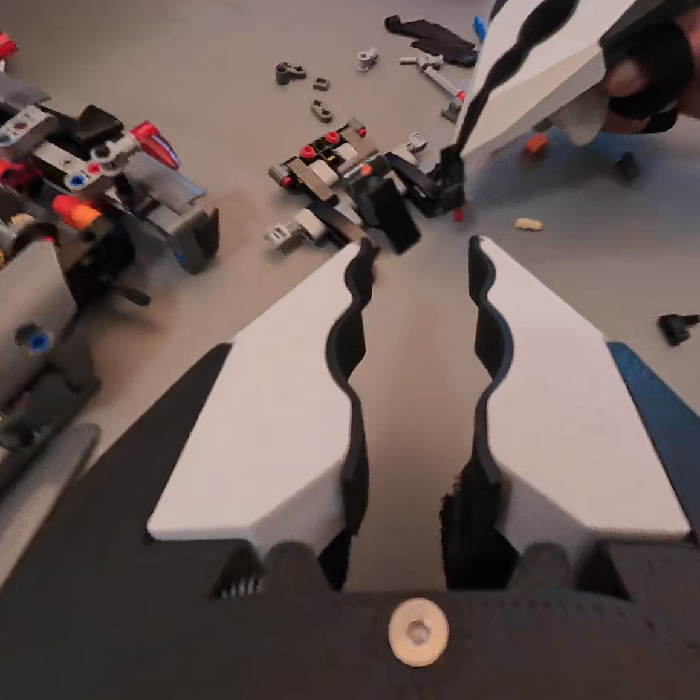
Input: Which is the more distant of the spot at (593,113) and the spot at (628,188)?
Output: The spot at (628,188).
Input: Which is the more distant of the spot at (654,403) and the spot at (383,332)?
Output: The spot at (383,332).
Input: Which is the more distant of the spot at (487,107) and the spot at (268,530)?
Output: The spot at (487,107).
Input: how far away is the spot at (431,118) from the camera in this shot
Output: ~26.5 centimetres.
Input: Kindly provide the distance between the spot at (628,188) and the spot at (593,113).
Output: ~8.4 centimetres.
